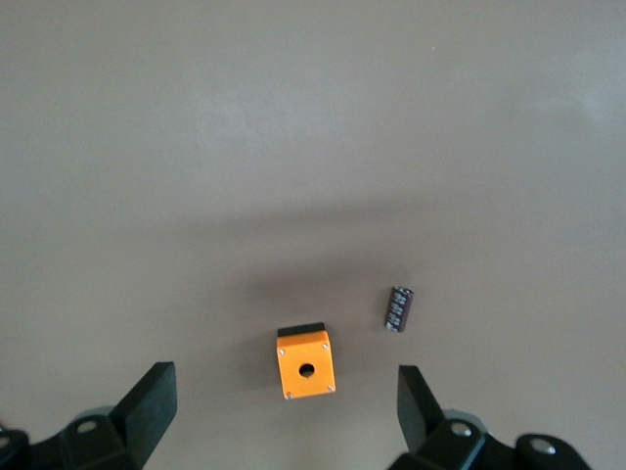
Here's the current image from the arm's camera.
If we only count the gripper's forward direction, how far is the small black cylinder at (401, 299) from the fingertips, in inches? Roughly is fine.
15 inches.
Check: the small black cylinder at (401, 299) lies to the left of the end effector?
No.
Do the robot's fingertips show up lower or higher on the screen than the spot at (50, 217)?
Lower.
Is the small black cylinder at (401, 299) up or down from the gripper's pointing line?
Down.
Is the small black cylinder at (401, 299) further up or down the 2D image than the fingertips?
Up.
